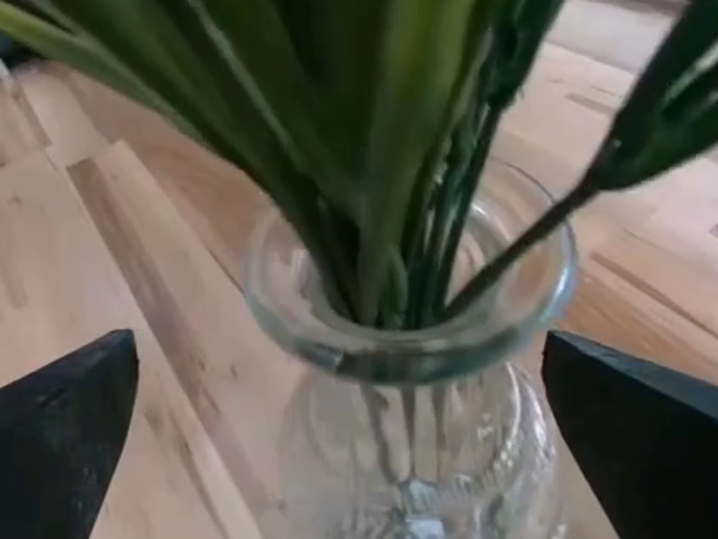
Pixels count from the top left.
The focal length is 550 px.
depth of pixel (602, 214)
Report lengths in cm. Number only. 26.9
How far is pixel (149, 200) away from pixel (712, 415)? Report lengths in cm. Number only. 30.3
Find the distance between pixel (712, 415) and the camera. Report lengths in cm. Number only. 7.5
Calculate the distance from pixel (705, 466) to pixel (191, 150). Report lengths in cm. Number only. 32.9
Which has more distance from the camera: pixel (149, 347) or pixel (705, 466)? pixel (149, 347)
how far away is pixel (604, 459) from the camera in this shot
Report lengths in cm. Number only. 9.4
